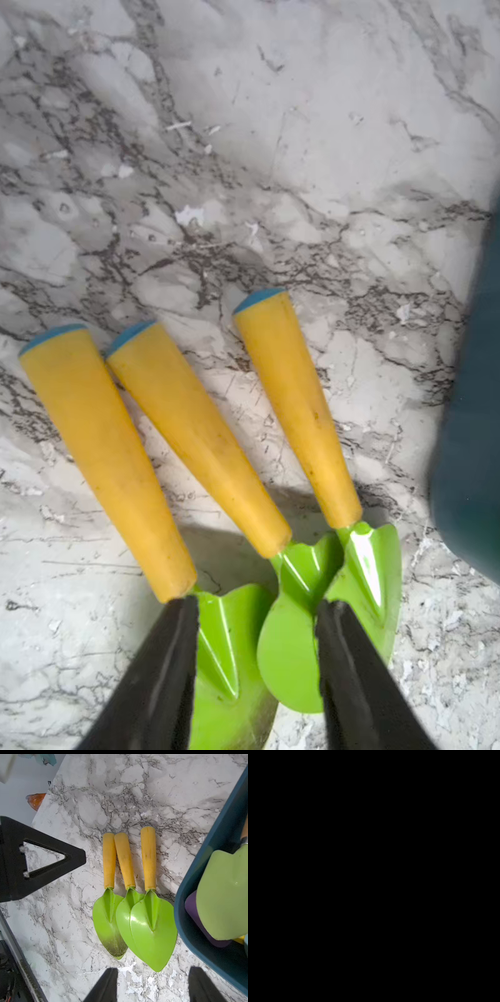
Looking down the gripper's axis, the fingertips are behind the dark teal storage box @ x=230, y=978 by 3.4 cm.
The left/right gap between the gripper fingers and the dark teal storage box @ x=230, y=978 measures 7.3 cm right.
